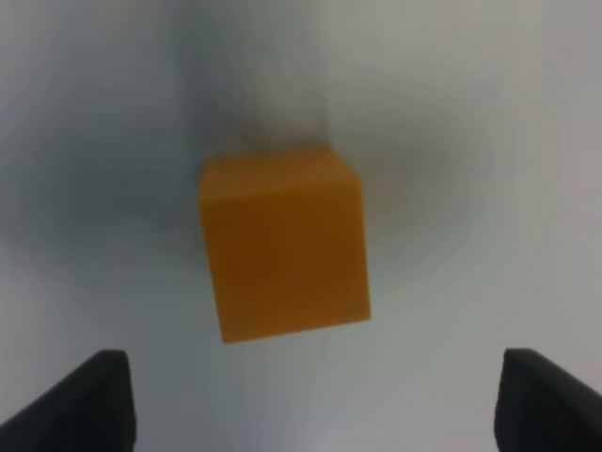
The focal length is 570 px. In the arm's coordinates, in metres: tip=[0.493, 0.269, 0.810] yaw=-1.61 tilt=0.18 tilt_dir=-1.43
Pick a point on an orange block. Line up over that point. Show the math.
Orange block: pixel (283, 218)
Where the gripper would land: (303, 319)
Offset right in the picture ≈ -0.005 m
Offset up in the picture ≈ 0.026 m
Picture right, in the arm's axes = (cos(yaw), sin(yaw)) = (cos(-1.61), sin(-1.61)) = (-0.039, -0.999)
Picture up, in the arm's axes = (-sin(yaw), cos(yaw)) = (0.999, -0.039)
Move = offset right × picture right + offset up × picture up = -0.005 × (-0.039, -0.999) + 0.026 × (0.999, -0.039) = (0.026, 0.004) m
Target = tip + move = (0.493, 0.269) + (0.026, 0.004) = (0.519, 0.273) m
Length of the move = √(0.026² + 0.004²) = 0.026 m
Lined up already (within 0.02 m)? 0.026 ≥ 0.02, so no
